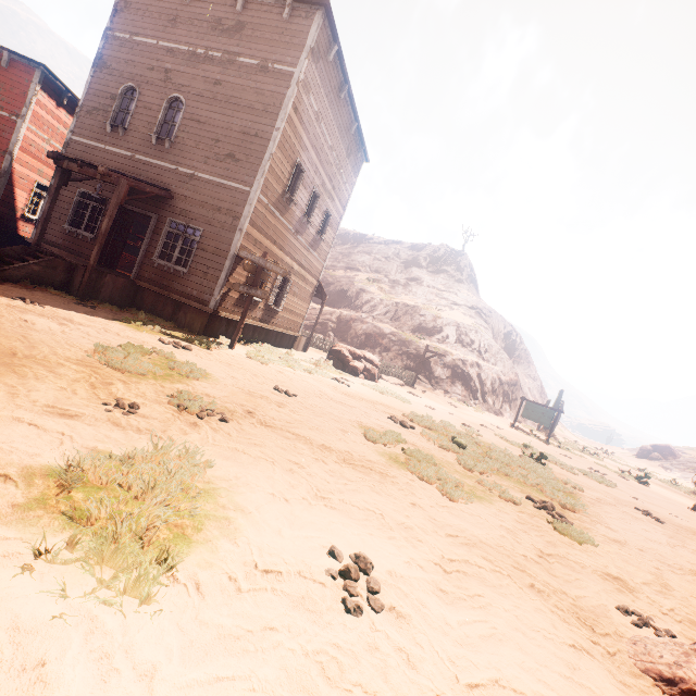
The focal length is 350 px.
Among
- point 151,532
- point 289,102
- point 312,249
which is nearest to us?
point 151,532

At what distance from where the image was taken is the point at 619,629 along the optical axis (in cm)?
333

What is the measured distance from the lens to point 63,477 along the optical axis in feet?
8.00

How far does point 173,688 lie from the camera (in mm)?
1501

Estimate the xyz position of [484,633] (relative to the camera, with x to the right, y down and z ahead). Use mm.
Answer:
(1017, 2128, 2594)

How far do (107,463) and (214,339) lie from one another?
26.8 ft

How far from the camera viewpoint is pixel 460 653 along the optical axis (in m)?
2.31

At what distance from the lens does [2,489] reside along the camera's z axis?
2238 millimetres

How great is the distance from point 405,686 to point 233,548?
4.37ft

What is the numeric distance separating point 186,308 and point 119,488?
998 cm

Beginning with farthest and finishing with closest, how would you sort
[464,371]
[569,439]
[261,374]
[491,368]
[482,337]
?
[569,439]
[482,337]
[491,368]
[464,371]
[261,374]

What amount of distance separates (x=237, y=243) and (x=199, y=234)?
1.40 metres

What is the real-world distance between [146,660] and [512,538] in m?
4.45

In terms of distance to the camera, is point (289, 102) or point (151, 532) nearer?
point (151, 532)

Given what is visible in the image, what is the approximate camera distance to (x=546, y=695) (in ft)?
7.29

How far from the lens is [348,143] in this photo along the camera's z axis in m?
16.2

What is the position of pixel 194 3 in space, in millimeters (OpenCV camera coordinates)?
(-5286, -11822, 11953)

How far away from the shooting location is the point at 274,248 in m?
13.3

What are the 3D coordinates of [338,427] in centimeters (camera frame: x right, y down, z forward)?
(-18, 159, 693)

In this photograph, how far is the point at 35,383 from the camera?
153 inches

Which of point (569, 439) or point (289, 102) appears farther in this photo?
point (569, 439)

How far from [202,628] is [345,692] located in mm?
806

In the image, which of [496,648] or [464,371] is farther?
[464,371]
